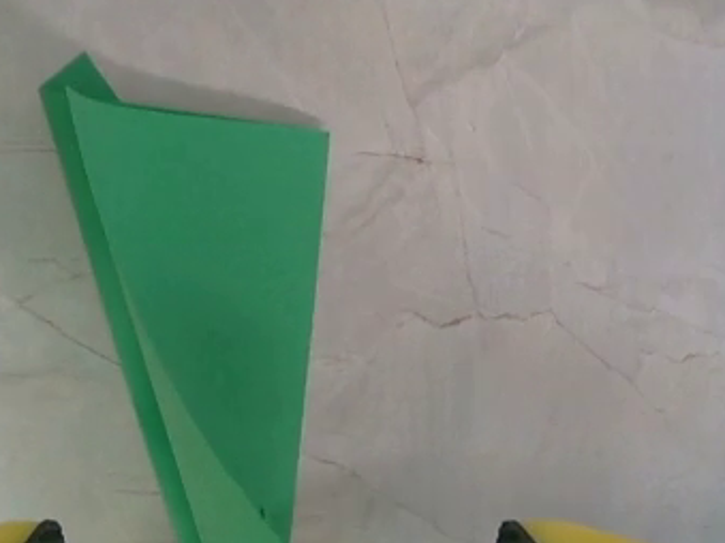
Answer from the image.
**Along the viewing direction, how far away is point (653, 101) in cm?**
Point (653, 101) sits about 31.9 cm away.

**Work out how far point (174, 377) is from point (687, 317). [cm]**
23.2 cm or so.

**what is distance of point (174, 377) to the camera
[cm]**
Roughly 20.8 cm from the viewpoint.

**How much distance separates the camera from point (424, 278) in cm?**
25.9 cm, roughly.

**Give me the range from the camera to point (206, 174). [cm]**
About 20.4 cm from the camera.

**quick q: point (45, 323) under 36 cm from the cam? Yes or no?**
Yes

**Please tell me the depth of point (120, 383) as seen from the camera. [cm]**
That's 20.0 cm.

